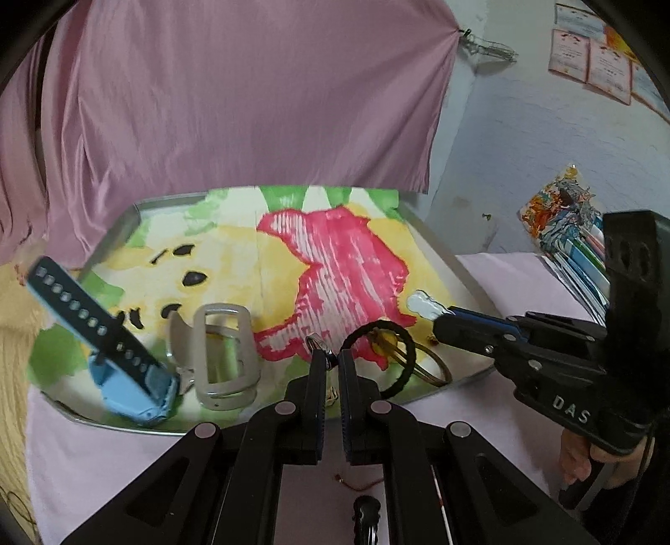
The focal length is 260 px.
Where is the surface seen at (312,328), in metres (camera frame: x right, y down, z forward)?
(-0.014, 0.027, 0.189)

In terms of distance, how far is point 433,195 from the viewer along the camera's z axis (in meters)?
1.309

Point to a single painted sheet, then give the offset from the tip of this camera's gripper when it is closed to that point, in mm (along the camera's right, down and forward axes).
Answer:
(335,260), offset (4, -66, 126)

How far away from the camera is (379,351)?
7.22 inches

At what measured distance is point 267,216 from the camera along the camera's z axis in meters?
0.274

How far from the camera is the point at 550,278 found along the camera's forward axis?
347 millimetres

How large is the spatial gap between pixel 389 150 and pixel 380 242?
0.843m

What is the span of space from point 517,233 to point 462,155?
0.509 m

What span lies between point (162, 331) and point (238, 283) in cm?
7.7

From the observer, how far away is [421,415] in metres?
0.155

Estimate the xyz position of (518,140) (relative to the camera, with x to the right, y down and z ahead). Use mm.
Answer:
(814, -662, 752)

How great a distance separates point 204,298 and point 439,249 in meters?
0.240

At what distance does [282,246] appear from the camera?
0.257 meters

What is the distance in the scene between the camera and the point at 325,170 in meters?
0.889

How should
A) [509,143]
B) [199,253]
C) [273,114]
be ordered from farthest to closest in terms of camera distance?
[509,143] → [273,114] → [199,253]

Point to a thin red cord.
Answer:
(356, 489)

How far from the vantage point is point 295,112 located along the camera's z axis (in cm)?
70.5

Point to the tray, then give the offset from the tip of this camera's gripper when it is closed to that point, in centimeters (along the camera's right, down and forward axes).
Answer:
(457, 273), offset (12.9, -5.4, 11.2)

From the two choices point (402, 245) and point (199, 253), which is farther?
point (402, 245)

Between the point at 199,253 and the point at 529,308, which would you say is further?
the point at 529,308
